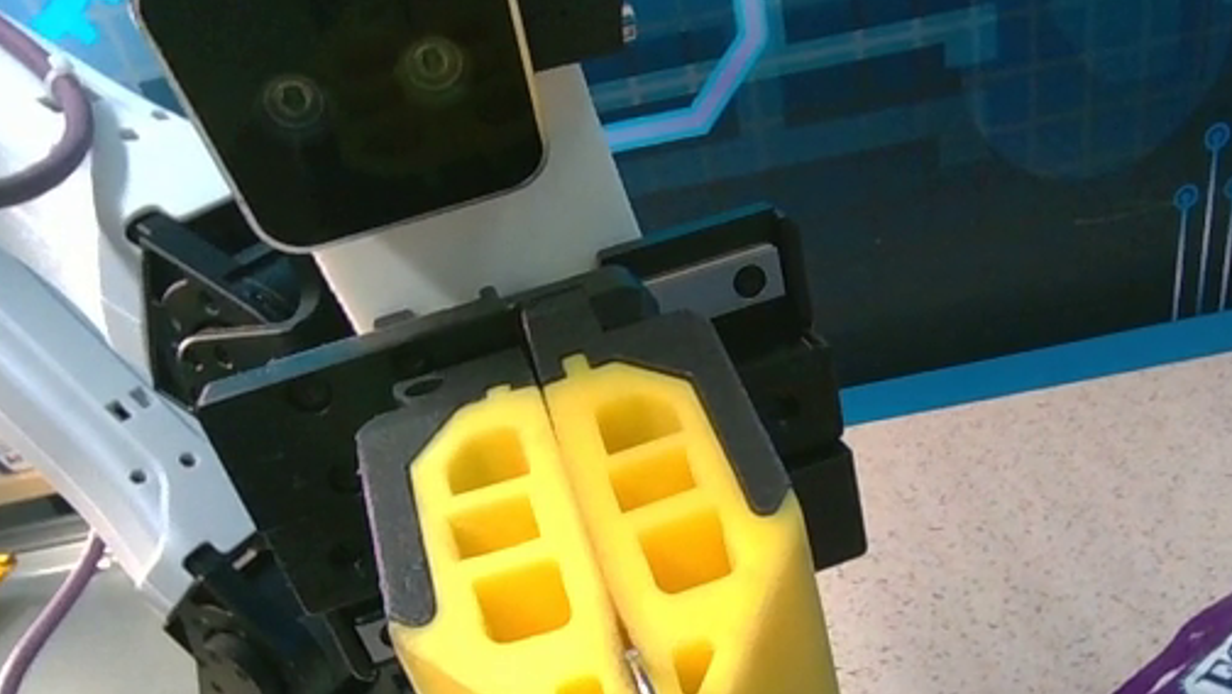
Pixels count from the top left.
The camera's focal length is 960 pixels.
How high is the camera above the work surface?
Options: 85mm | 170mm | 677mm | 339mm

339mm

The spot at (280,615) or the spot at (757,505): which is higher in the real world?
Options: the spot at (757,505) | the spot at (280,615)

the spot at (757,505)

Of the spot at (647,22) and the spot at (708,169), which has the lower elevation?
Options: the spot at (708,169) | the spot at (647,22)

the spot at (708,169)

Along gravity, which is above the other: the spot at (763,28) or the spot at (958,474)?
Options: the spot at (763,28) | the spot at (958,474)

the spot at (763,28)

